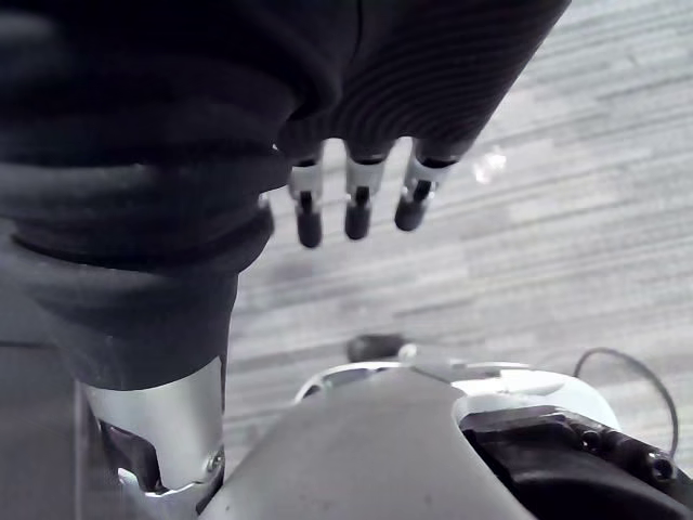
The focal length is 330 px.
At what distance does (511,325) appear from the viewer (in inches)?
20.75

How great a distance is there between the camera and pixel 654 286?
1.603ft

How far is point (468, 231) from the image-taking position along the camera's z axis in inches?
22.52

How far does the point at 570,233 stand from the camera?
0.532 m

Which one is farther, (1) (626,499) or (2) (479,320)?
(2) (479,320)

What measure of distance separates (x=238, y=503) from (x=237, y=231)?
71 millimetres

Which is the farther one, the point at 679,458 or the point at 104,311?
the point at 679,458

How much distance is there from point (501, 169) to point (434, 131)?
566mm

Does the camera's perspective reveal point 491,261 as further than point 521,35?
Yes

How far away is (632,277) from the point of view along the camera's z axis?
1.634ft

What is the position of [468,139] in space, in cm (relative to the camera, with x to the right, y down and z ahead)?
(4.3, -4.4, 10.6)

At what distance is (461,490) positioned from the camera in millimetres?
78

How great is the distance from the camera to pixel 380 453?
9.3cm

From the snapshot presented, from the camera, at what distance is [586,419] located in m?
0.111

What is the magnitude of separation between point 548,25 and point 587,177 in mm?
611

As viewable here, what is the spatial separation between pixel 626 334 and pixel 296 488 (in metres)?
0.603

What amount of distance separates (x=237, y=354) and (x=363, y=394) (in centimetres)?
53.9

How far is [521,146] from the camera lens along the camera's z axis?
1.889ft

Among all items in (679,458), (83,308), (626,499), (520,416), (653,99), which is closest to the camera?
(83,308)

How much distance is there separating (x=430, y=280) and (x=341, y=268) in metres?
0.163

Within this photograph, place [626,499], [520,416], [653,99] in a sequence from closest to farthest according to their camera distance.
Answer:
[626,499] < [520,416] < [653,99]

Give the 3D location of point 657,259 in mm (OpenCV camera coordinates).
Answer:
(493, -23, 494)

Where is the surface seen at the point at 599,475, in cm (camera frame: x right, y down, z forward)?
(7.1, 5.5, 8.8)
